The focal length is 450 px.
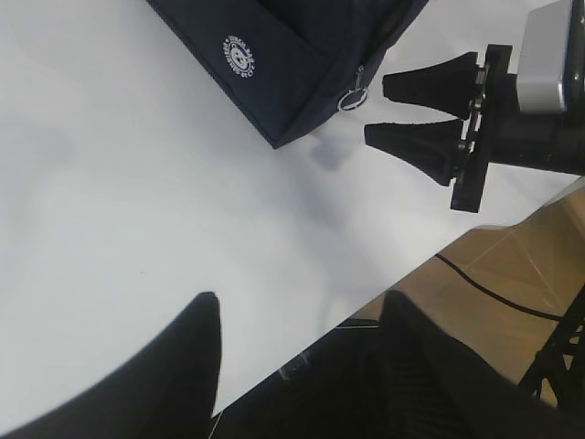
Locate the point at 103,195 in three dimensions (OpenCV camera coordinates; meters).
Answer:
(-0.163, -0.008, 0.389)

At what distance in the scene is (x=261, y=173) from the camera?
1.399 ft

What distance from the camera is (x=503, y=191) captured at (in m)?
0.482

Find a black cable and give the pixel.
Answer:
(496, 296)

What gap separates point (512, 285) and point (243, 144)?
1.195 m

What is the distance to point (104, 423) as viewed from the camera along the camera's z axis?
6.4 centimetres

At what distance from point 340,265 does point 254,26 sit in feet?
0.718

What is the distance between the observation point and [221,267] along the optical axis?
393 mm

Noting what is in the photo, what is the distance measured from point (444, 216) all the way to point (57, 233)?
1.177 ft

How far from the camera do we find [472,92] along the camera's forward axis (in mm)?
291

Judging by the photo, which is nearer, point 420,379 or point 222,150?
point 420,379

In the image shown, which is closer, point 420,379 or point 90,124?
point 420,379

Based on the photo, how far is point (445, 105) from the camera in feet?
1.038

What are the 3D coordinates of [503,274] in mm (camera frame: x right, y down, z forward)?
(628, 209, 1353)

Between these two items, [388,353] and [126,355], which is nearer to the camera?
[388,353]

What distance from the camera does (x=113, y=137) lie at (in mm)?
406

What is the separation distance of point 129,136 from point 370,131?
22.1 cm

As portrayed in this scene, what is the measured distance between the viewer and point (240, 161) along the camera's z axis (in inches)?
16.74
